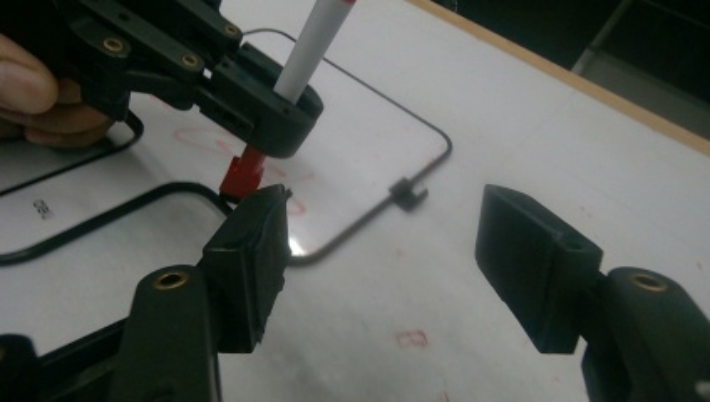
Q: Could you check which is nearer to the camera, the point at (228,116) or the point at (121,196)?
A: The point at (228,116)
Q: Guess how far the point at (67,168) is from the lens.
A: 7.1in
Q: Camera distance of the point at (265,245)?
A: 3.1in
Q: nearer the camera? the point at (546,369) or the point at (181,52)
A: The point at (181,52)
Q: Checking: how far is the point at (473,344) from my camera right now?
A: 6.5in
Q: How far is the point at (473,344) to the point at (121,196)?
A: 7.2in
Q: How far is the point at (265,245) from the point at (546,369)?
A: 5.9in
